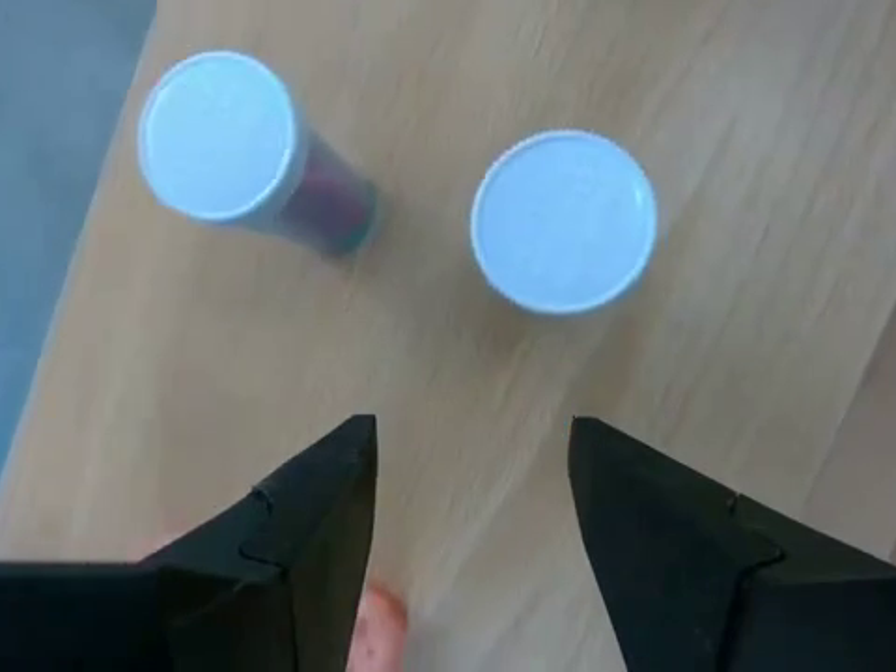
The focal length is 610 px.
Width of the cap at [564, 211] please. 2.6 centimetres
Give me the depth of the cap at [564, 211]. 8.8 centimetres
